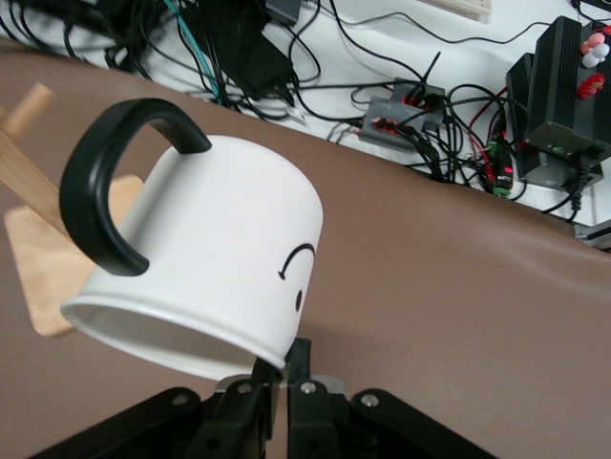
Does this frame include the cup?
yep
